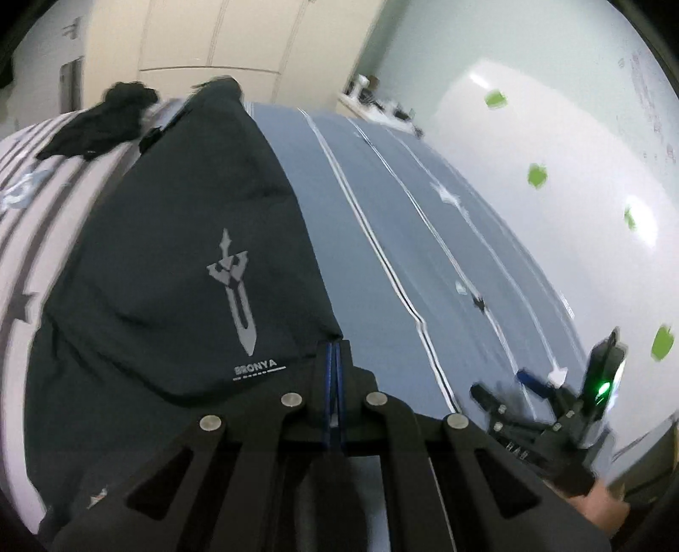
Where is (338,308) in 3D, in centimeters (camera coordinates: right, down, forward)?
(0.7, 3.5, 30.5)

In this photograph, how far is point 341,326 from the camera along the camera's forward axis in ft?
0.954

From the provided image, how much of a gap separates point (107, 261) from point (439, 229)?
555 millimetres

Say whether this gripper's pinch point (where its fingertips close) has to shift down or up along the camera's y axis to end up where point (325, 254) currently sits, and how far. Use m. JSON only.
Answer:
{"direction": "up", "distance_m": 0.068}

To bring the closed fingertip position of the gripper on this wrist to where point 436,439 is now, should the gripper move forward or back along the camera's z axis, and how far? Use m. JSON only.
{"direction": "back", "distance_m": 0.068}

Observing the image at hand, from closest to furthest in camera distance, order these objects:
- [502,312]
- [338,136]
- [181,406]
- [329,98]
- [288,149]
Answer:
[181,406] < [502,312] < [288,149] < [338,136] < [329,98]

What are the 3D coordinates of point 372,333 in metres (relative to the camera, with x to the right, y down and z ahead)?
(0.046, 0.064, 0.297)

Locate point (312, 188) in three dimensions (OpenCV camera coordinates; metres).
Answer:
(-0.036, -0.160, 0.446)

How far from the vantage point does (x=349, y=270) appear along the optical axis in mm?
349

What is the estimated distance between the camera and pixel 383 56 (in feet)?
3.865

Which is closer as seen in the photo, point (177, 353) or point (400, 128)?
point (177, 353)

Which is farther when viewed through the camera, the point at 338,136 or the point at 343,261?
the point at 338,136

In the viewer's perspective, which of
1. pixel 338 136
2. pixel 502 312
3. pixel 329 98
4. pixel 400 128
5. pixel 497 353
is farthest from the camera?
pixel 329 98

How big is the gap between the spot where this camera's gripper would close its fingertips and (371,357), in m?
0.162

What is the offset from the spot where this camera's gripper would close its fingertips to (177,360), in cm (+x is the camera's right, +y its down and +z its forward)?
(-12.3, 3.0, 4.4)

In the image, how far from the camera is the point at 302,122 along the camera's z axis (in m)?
0.652

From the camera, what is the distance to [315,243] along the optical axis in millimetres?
358

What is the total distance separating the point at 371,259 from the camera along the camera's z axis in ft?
1.239

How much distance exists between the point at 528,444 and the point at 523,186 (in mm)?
799

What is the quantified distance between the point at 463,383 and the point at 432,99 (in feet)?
3.663

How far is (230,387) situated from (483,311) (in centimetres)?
40.5

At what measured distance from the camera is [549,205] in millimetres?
562

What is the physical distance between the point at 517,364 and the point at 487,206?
608mm

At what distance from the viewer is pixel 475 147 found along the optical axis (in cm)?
76.2

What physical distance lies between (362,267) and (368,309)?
0.226ft

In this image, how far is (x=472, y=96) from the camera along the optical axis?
2.378ft
